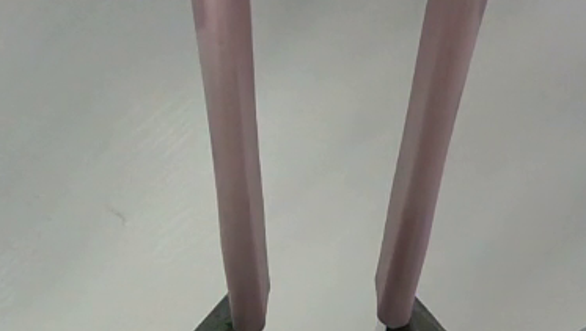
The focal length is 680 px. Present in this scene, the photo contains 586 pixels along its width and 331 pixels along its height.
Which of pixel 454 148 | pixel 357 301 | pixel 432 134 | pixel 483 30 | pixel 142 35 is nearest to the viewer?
pixel 432 134

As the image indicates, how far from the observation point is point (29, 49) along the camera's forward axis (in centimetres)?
18.5

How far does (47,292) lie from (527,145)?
0.175 meters

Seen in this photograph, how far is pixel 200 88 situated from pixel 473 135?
0.095m

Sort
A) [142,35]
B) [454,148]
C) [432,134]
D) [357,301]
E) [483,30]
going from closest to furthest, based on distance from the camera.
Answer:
[432,134], [142,35], [483,30], [454,148], [357,301]

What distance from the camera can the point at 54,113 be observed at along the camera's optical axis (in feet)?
0.645

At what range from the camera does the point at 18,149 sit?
20.0cm

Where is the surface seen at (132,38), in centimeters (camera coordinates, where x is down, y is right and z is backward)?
(-3.4, -4.3, -18.9)

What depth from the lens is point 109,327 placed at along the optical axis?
248 millimetres

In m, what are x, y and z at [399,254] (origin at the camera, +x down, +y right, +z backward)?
(0.015, 0.018, -0.110)

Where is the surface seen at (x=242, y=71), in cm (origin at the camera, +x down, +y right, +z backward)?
(-1.2, -0.6, -9.2)

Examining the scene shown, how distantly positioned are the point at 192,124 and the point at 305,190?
0.153 feet

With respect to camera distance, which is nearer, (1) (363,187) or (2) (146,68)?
(2) (146,68)

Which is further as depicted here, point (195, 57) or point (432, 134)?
point (195, 57)

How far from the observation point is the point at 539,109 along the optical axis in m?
0.233

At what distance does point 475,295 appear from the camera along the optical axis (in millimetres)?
284

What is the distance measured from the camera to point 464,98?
0.223 m

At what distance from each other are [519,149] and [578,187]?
0.038m

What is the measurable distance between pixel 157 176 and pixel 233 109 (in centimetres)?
12.6

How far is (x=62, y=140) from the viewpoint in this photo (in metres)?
0.202

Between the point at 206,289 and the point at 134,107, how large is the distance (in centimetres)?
7.9

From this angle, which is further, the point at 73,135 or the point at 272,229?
the point at 272,229

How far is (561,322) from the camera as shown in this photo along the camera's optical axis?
310 mm
